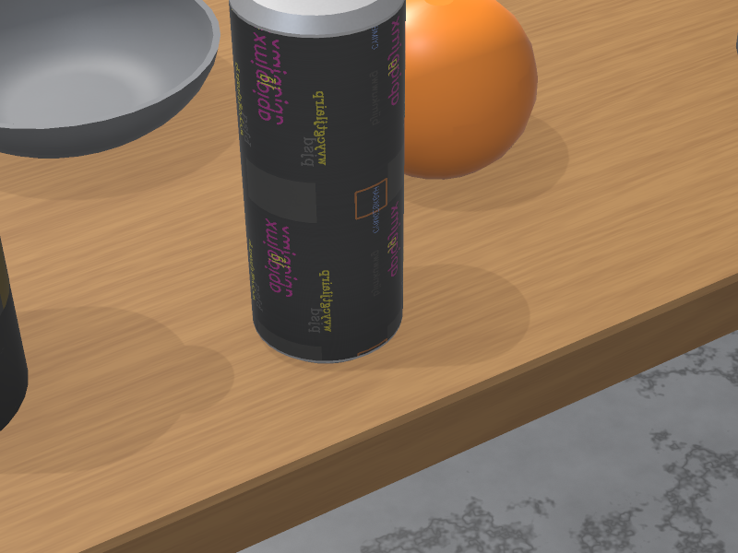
distance the surface at (231, 168) to the surface at (373, 312) - 5 inches.
measured distance the surface at (660, 479) to the surface at (260, 37) - 41 inches.
camera range to the surface at (204, 62) - 23 inches.
camera-to-surface at (250, 53) distance - 17 inches.
